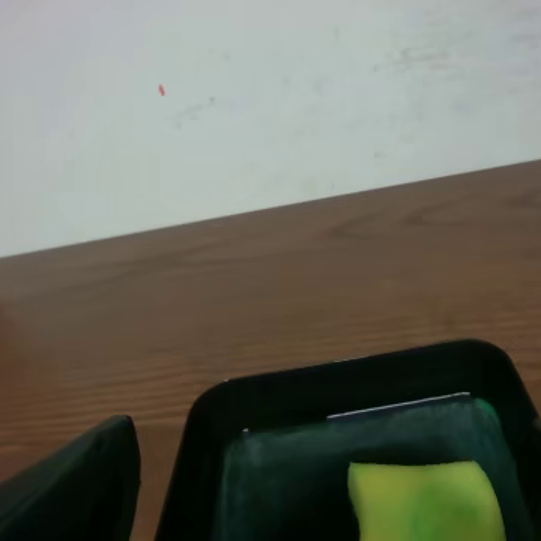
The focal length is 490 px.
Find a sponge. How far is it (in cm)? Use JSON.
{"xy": [424, 504], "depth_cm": 22.6}
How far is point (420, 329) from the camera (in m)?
0.380
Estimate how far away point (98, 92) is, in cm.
55.5
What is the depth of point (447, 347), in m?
0.301
